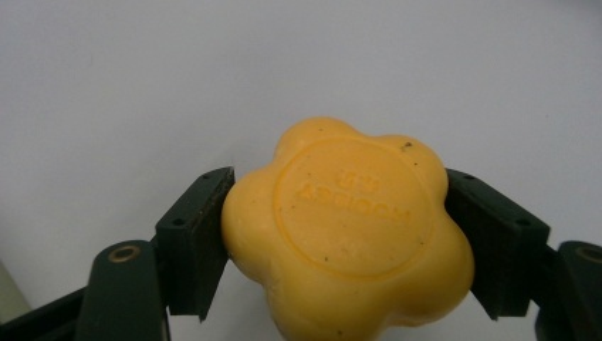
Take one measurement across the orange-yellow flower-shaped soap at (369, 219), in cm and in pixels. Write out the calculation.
Real span ≈ 5.6 cm
Edge pixels: (236, 263), (445, 195)
Apparent span = √((445 − 236)² + (263 − 195)²) = 220 px
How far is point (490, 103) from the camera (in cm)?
16.2
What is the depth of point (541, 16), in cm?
18.1
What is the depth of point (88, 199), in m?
0.15
